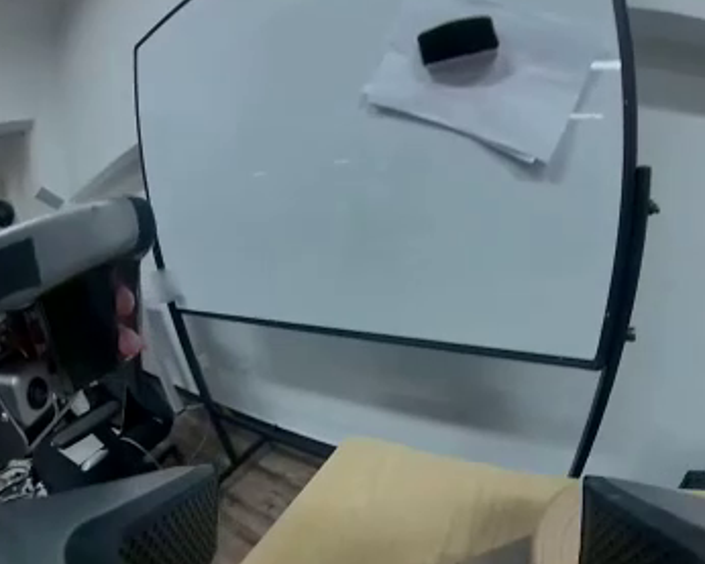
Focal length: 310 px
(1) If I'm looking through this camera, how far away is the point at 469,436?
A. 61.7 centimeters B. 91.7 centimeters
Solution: B.
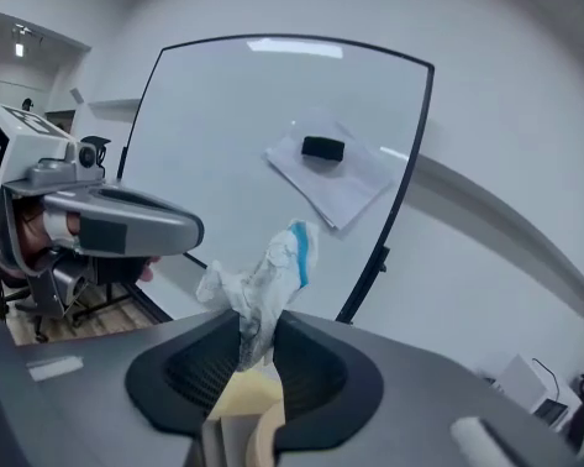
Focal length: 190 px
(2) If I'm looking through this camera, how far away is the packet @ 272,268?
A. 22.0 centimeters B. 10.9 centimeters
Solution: B.
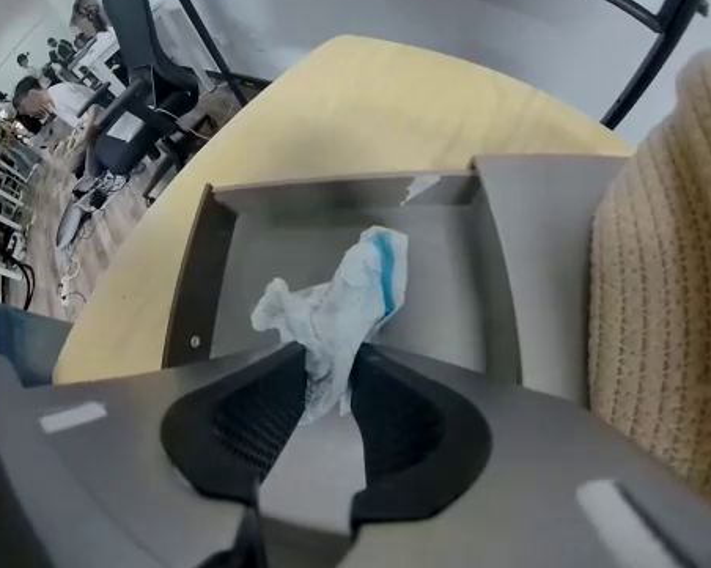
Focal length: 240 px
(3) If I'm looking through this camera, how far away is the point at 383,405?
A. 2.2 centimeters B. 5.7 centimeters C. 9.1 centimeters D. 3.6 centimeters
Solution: C.
